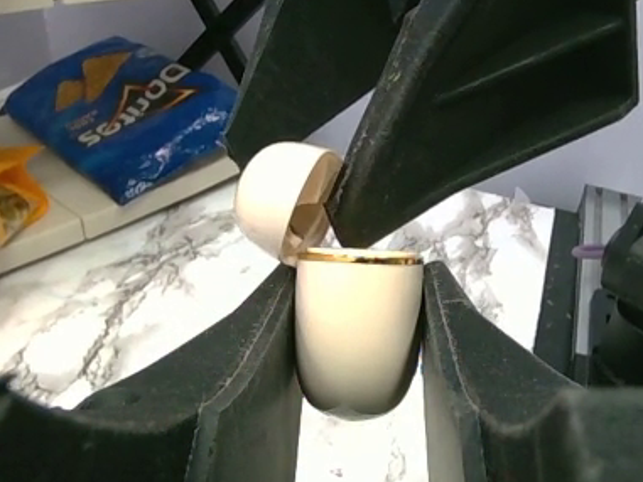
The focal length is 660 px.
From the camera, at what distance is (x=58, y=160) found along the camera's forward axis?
0.683 m

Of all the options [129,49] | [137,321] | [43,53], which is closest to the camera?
[137,321]

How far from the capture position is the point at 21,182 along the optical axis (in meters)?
0.584

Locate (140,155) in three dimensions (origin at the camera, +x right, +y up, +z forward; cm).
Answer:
(-17.0, 8.2, 64.6)

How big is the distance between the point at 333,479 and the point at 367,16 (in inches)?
5.77

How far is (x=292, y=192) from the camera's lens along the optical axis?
0.120 metres

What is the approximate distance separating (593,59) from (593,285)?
0.502 m

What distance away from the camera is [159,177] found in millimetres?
640

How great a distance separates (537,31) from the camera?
14.4 centimetres

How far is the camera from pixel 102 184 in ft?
2.099

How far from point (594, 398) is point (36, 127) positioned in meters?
0.771

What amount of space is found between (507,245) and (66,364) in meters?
0.411

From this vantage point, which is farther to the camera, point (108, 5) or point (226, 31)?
point (108, 5)

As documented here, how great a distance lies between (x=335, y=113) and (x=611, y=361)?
39.5 centimetres

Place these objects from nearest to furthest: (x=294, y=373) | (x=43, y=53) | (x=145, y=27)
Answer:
(x=294, y=373), (x=145, y=27), (x=43, y=53)

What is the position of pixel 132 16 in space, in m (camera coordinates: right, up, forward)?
(-0.236, 0.284, 0.839)

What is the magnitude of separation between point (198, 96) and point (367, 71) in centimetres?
51.9

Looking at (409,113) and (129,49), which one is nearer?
(409,113)

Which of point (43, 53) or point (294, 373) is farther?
point (43, 53)

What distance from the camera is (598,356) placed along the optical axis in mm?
508

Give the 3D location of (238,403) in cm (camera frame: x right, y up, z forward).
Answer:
(-0.9, -1.8, 7.7)

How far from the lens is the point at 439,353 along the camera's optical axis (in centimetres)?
9.2

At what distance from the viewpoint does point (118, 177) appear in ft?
2.080
